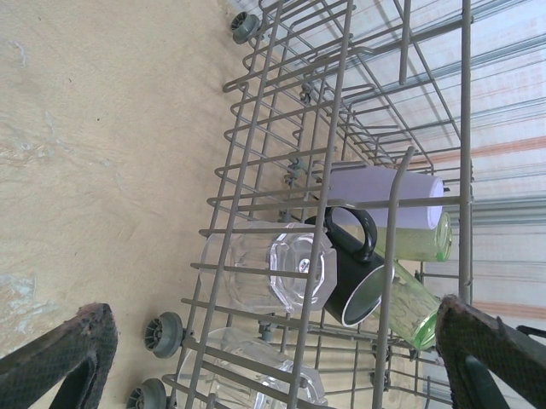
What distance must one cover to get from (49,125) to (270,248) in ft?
0.599

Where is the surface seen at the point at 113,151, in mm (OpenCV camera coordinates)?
(-129, -42, 273)

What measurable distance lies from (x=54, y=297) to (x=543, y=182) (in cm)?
93.3

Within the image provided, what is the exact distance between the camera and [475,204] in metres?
0.896

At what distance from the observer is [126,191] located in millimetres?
279

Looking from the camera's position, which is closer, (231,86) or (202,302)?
(202,302)

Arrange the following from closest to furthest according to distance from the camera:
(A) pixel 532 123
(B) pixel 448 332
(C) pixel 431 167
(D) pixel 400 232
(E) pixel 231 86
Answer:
(B) pixel 448 332 < (E) pixel 231 86 < (D) pixel 400 232 < (A) pixel 532 123 < (C) pixel 431 167

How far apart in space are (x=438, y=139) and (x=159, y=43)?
1.815 feet

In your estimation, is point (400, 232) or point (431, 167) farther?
point (431, 167)

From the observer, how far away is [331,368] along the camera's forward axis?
1.616 ft

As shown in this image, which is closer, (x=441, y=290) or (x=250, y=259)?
(x=250, y=259)

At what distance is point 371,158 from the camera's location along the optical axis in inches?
24.96

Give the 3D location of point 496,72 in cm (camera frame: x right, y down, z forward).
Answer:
(33.0, -18.9, 47.9)

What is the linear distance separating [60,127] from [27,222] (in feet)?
0.240

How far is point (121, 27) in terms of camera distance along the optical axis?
0.941 ft

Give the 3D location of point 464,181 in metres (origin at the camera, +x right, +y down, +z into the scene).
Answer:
(0.100, -0.011, 0.169)

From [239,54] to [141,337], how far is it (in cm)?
32.4

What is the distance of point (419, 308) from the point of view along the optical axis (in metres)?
0.391

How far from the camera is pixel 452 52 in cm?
45.7

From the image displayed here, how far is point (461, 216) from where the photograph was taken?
0.163 meters

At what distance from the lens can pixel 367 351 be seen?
56.1 centimetres

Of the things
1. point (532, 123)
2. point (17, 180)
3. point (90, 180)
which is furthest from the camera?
point (532, 123)

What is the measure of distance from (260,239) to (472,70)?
445mm
